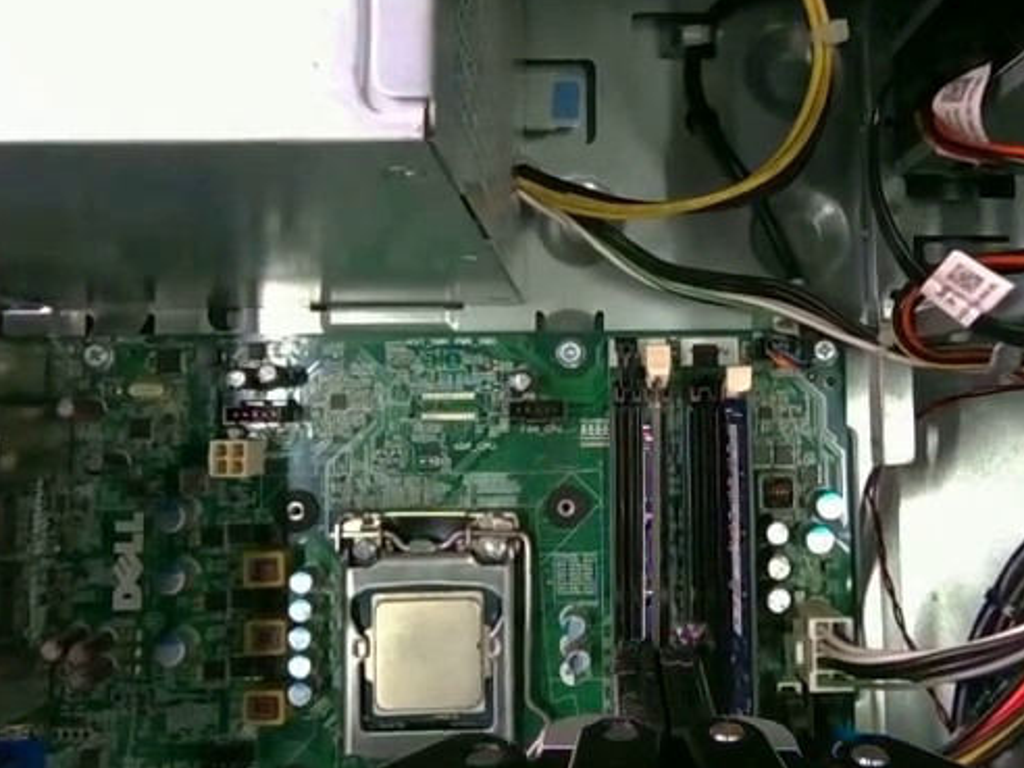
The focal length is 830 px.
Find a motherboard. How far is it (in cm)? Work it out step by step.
Pixel: (329, 554)
Opposite edges: (34, 590), (852, 578)
Apparent span = √((852 − 34)² + (590 − 578)²) = 818 px
Real span ≈ 22.7 cm
Depth = focal length × real span / apparent span = 830 × 22.7 / 818 = 23.0 cm
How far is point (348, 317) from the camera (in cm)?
23.8
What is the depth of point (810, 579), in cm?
22.6
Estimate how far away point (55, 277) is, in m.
0.187
